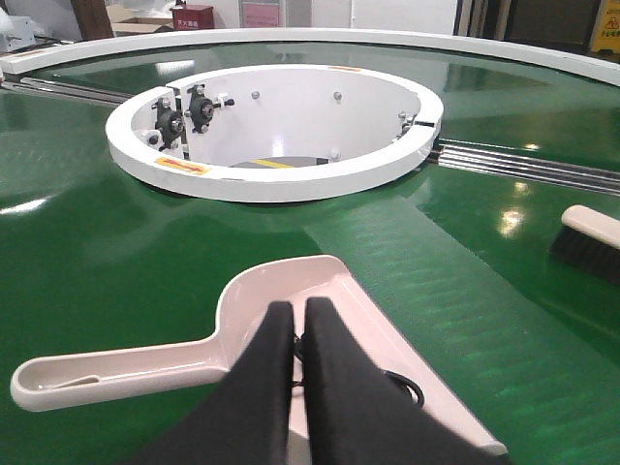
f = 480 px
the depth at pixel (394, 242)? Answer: 55.8 cm
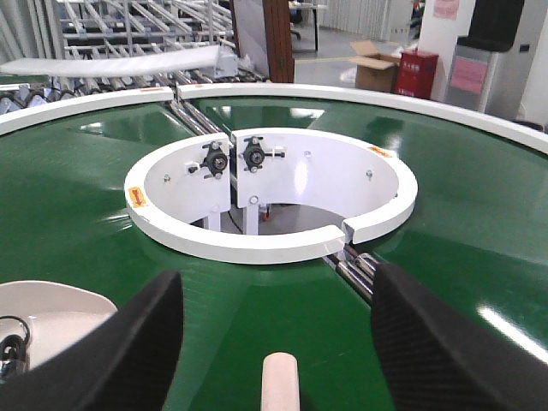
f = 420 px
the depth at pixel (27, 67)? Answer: 194.5 cm
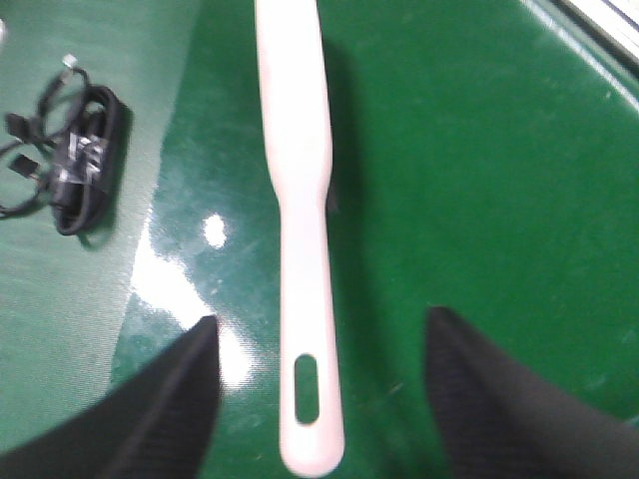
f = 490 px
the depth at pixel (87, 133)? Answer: 33.7 cm
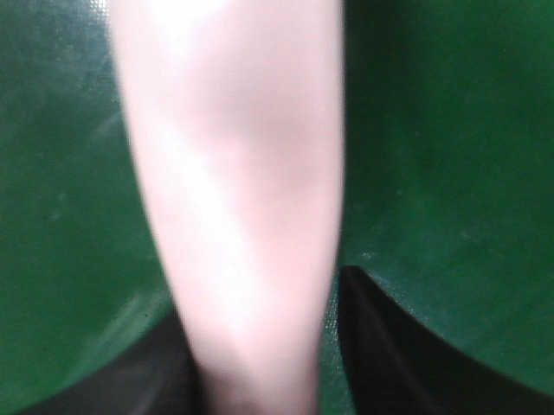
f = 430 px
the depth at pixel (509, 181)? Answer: 13.3 cm
